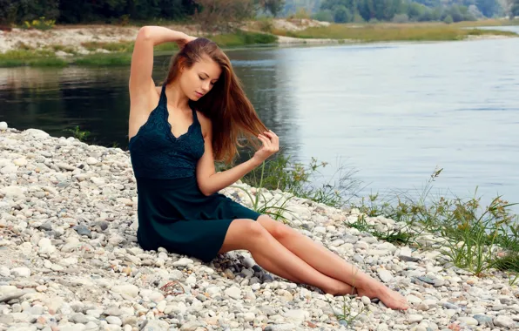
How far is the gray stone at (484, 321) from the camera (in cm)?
471.1
